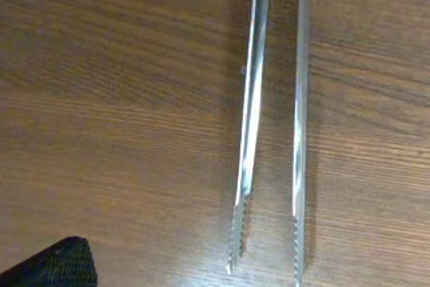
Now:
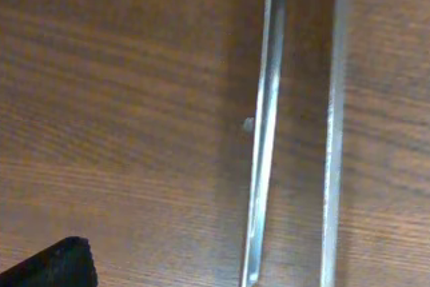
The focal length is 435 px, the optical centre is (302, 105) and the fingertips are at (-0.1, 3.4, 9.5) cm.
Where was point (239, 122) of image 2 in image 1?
[237, 68]
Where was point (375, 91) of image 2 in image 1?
[333, 45]
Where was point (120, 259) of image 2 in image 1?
[149, 178]
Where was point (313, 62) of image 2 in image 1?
[288, 23]
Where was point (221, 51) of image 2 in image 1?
[225, 17]
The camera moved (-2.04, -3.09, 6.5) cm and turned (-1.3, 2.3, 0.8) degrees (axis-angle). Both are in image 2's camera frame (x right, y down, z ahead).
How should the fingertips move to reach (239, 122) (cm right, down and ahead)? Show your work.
Match in image 1: (237, 68)
Lens distortion: small
Without the rotation = (237, 68) rotated by (1.3, -2.3, -0.8) degrees = (218, 59)
Parallax in y = 59 - 122 = -63 px
Pixels from centre = 59 - 105 = -46 px
Depth = (focal length * move down - pixels from centre * move ahead) / parallax = (435 * (-3.09) - (-46) * 6.5) / (-63) = (-1344.15 - (-299)) / (-63) = -1045.15 / (-63) = 16.6 cm
Right of the camera = (x - centre x) * depth / focal length = (239 - 302) * 16.6 / 435 = -2.4 cm
Down from the camera = (y - centre y) * depth / focal length = (122 - 105) * 16.6 / 435 = 0.6 cm
From the fingertips = (right, down, depth) - fingertips = (-2.4, 0.6, 16.6) - (-0.1, 3.4, 9.5) = (-2.3, -2.8, 7.1) cm
Is that point where the fingertips would close? no
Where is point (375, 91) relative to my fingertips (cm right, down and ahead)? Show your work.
Match in image 1: (333, 45)
Lens distortion: small
Without the rotation = (333, 45) rotated by (1.3, -2.3, -0.8) degrees = (315, 35)
Parallax in x = 315 - 375 = -60 px
Pixels from centre = 315 - 302 = 13 px
Depth = (focal length * move right - pixels from centre * move ahead) / parallax = (435 * (-2.04) - 13 * 6.5) / (-60) = (-887.4 - 84.5) / (-60) = -971.9 / (-60) = 16.2 cm
Right of the camera = (x - centre x) * depth / focal length = (375 - 302) * 16.2 / 435 = 2.7 cm
Down from the camera = (y - centre y) * depth / focal length = (91 - 105) * 16.2 / 435 = -0.5 cm
From the fingertips = (right, down, depth) - fingertips = (2.7, -0.5, 16.2) - (-0.1, 3.4, 9.5) = (2.8, -3.9, 6.7) cm
Is that point where the fingertips would close? no
